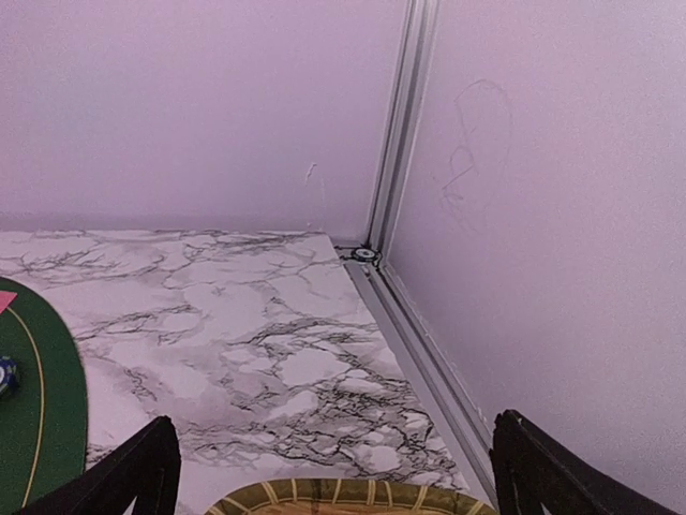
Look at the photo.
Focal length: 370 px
The camera depth at point [540, 97] is 243 mm.
From the viewpoint of this photo, point [479, 30] is 308 mm away.
Measured from the camera, point [78, 216] is 433 mm away.
